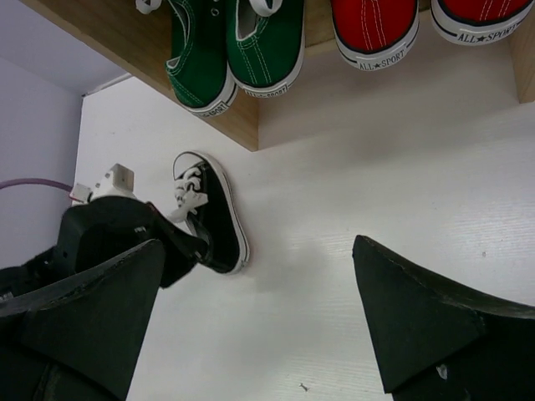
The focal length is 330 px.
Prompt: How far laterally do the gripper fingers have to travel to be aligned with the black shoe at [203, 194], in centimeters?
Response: My estimate is 10.1 cm to the left.

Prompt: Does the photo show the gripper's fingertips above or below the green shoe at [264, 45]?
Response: In the photo, the gripper's fingertips are below the green shoe at [264, 45].

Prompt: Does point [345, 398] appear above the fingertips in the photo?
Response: No.

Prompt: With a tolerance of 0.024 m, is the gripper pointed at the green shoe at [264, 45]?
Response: Yes.

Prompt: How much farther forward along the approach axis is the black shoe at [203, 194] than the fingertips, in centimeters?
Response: 28.0 cm along the approach axis.

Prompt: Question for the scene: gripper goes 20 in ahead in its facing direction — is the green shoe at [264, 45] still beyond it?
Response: No.

